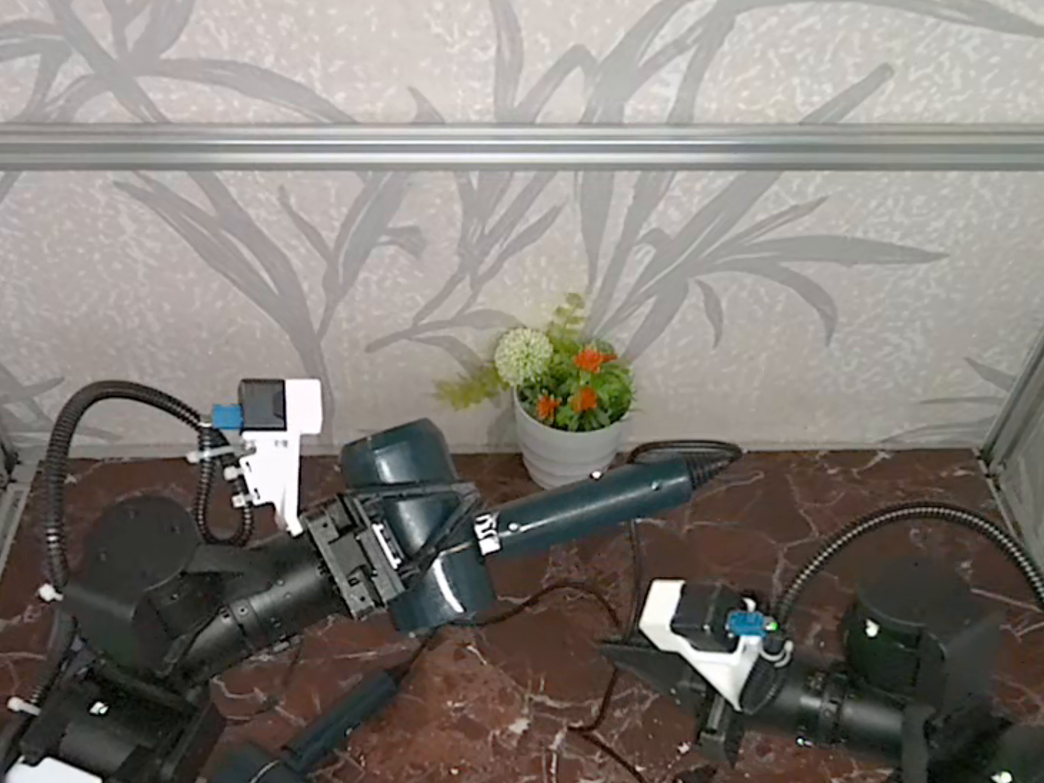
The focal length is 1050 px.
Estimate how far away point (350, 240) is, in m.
1.057
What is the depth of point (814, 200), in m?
1.031
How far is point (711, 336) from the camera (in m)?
1.165
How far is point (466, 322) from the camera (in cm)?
113.5
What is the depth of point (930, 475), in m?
1.218
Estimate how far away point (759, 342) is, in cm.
116.9
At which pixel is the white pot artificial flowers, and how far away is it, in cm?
(571, 396), 107.7 cm
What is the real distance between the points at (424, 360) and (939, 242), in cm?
54.9
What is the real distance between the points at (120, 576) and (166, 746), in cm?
9.5
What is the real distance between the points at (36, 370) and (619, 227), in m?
0.655
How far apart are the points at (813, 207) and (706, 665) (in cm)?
64.4
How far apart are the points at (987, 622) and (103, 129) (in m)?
0.842
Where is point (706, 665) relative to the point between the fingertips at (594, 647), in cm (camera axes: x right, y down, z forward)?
4.9, 0.0, -9.9
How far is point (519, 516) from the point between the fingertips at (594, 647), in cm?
11.2
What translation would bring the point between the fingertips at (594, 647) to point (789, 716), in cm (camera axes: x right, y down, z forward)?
10.2, 3.2, -7.5
